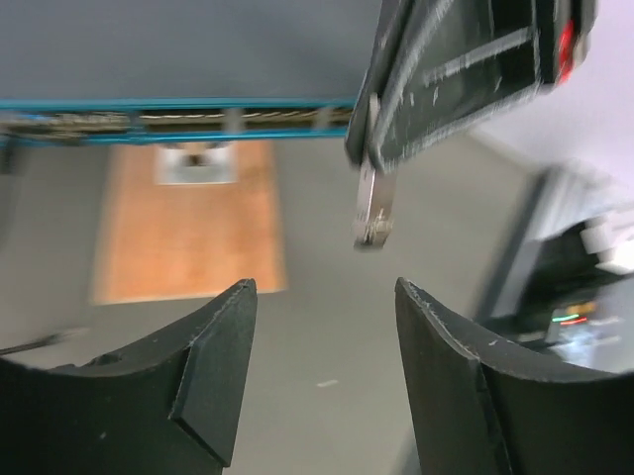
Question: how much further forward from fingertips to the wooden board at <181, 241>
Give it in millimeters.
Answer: 248

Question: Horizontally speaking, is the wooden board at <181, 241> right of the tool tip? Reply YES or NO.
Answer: NO

